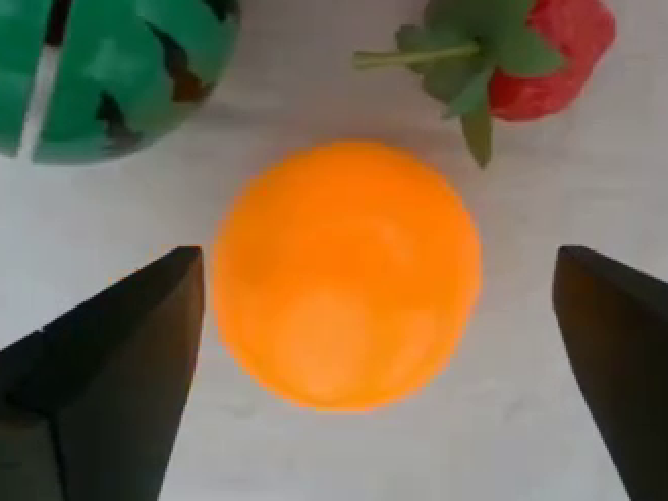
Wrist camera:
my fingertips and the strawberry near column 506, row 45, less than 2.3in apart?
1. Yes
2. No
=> 1
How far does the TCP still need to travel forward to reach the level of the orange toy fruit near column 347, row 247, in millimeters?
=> 9mm.
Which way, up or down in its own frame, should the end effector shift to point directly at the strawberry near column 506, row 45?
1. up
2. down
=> 1
